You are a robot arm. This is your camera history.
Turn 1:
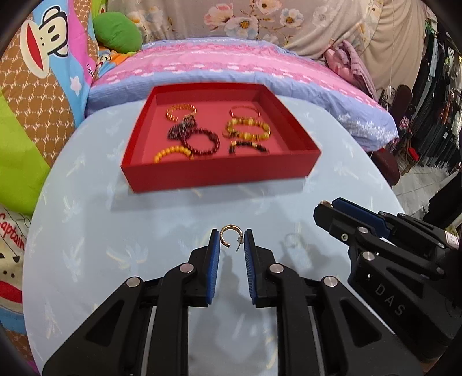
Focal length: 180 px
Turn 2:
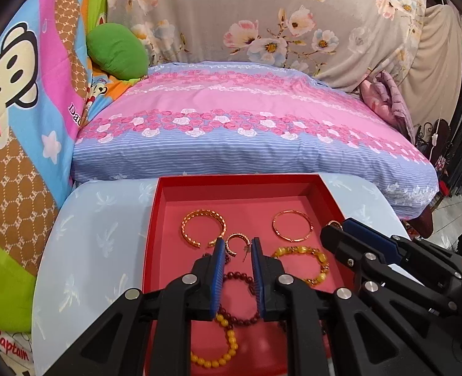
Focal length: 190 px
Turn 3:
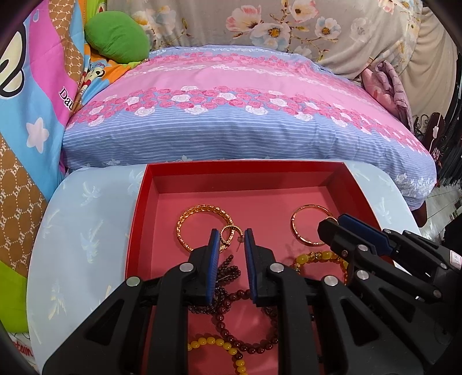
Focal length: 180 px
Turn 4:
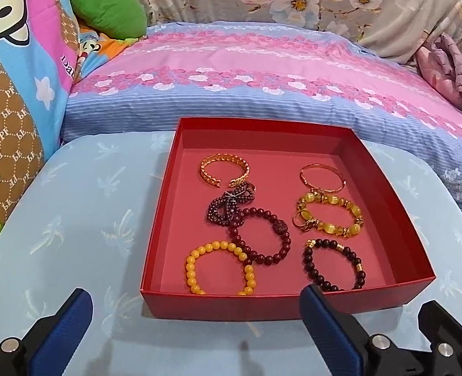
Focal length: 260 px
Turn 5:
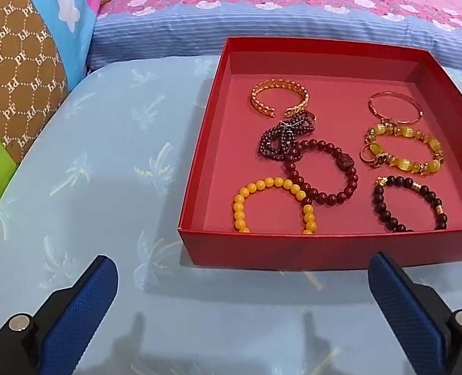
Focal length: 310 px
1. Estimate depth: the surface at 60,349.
That's 2.7 inches.
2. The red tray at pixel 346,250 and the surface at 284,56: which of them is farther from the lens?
Farther: the surface at 284,56
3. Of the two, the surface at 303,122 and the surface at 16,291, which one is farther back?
The surface at 303,122 sits farther back.
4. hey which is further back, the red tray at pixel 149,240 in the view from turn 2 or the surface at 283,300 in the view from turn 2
It's the red tray at pixel 149,240 in the view from turn 2.
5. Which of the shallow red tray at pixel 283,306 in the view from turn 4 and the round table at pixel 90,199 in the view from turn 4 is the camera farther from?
The farther one is the round table.
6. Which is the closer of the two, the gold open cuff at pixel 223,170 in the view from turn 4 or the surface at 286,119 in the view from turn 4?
The gold open cuff at pixel 223,170 in the view from turn 4 is nearer the lens.
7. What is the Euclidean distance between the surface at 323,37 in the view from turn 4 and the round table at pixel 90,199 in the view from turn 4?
About 42.1 inches, straight-line.
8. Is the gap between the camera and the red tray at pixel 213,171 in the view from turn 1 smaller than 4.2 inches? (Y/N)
N
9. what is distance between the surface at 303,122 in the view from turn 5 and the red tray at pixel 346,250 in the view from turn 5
I get 5.6 inches.
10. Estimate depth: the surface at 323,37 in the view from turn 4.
36.4 inches from the camera.
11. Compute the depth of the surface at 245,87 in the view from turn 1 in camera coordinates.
Looks like 13.5 inches.
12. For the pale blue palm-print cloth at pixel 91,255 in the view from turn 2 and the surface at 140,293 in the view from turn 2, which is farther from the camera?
The pale blue palm-print cloth at pixel 91,255 in the view from turn 2 sits farther back.
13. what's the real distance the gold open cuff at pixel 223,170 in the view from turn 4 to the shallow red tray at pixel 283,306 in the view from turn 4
I get 7.6 inches.
